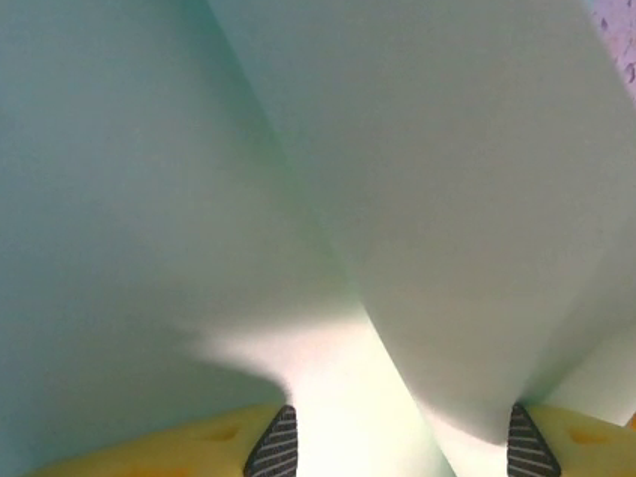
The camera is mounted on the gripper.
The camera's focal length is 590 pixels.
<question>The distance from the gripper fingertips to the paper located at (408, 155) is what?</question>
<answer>45 mm</answer>
